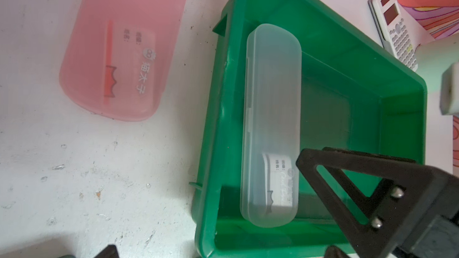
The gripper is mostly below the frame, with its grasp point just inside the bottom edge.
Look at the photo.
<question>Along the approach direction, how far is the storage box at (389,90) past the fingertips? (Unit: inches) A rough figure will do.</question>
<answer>Around 12 in.</answer>
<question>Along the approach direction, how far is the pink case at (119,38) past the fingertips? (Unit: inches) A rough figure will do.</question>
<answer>Around 5 in.</answer>
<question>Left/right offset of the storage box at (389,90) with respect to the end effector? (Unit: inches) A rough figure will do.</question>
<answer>11 in to the right.</answer>
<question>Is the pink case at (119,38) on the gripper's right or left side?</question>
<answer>Left.</answer>
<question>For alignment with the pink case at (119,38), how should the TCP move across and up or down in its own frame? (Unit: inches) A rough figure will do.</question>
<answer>3 in to the left / 3 in up.</answer>
